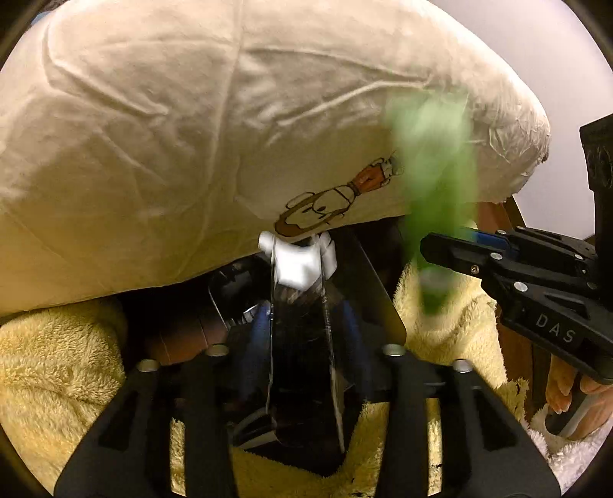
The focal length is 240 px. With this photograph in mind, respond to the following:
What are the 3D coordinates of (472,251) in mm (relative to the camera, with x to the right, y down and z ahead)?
(90, 2, 106)

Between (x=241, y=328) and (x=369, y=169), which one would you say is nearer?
(x=241, y=328)

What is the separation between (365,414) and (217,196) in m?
0.268

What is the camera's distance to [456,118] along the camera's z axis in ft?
0.423

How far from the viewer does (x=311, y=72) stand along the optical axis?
0.078 metres

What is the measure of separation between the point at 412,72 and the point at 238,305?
0.806 ft

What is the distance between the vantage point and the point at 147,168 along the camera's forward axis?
0.264ft

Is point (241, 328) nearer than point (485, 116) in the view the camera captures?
Yes

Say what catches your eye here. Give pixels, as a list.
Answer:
- yellow fluffy blanket (57, 363)
- green tube (433, 191)

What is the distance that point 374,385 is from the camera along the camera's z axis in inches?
2.56

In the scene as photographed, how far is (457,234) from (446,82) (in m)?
0.101

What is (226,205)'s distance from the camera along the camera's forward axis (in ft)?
0.423

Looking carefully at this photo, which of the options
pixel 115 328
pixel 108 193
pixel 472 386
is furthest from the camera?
pixel 115 328

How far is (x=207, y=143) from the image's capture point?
85 mm

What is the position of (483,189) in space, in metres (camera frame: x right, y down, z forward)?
(0.278, -0.090, 0.288)

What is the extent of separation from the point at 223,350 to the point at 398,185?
19.8cm

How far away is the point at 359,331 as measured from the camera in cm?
8.7

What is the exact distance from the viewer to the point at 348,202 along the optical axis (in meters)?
0.206
